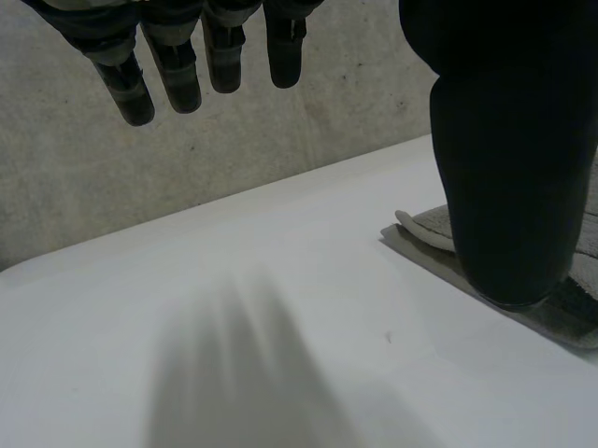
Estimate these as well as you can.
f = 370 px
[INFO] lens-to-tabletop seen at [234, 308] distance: 27.8 cm
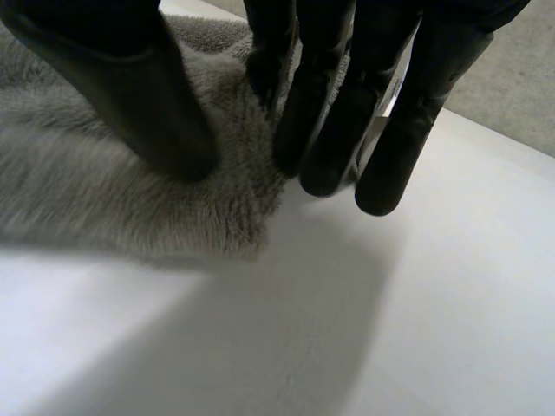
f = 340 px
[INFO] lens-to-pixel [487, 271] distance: 24.2 cm
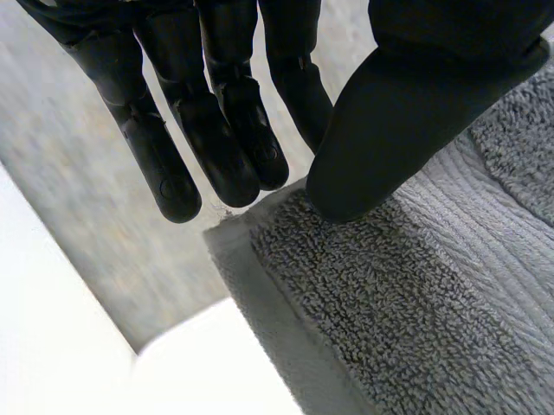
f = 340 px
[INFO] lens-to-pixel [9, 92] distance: 55.2 cm
